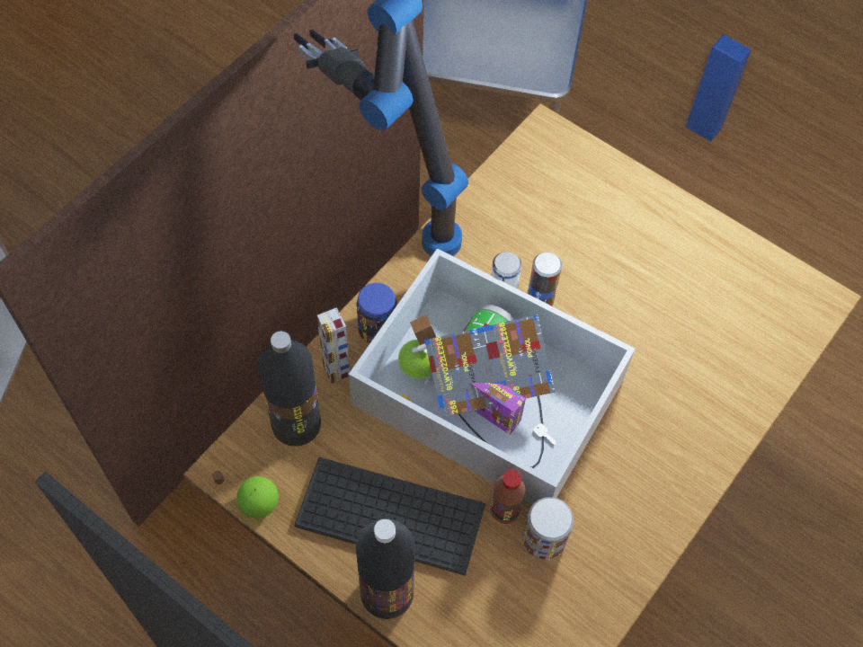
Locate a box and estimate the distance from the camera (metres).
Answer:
(333, 345), 1.980 metres

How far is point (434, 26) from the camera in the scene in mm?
3006

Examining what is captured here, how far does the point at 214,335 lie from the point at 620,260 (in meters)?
0.913

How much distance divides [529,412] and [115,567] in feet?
2.498

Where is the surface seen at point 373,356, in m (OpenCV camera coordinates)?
(-0.102, 0.058, 2.021)

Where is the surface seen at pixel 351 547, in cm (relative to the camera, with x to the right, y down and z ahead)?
(-13.6, 37.8, 194.5)

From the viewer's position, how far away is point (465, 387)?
6.533ft

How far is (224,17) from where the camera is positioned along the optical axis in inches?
142.65

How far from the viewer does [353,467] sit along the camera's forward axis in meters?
2.001

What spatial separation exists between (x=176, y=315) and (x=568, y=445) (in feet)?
2.808

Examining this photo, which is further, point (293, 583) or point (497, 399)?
point (293, 583)

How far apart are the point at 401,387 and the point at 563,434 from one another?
0.993ft

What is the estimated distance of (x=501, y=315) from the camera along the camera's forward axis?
2072mm

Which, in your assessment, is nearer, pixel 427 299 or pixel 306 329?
pixel 427 299

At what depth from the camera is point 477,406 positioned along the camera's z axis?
78.37 inches

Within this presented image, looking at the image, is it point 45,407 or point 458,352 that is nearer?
point 458,352

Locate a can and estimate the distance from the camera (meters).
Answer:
[545,277], 2.068 meters

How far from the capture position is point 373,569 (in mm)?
1681

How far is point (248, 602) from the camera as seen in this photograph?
271.2 centimetres
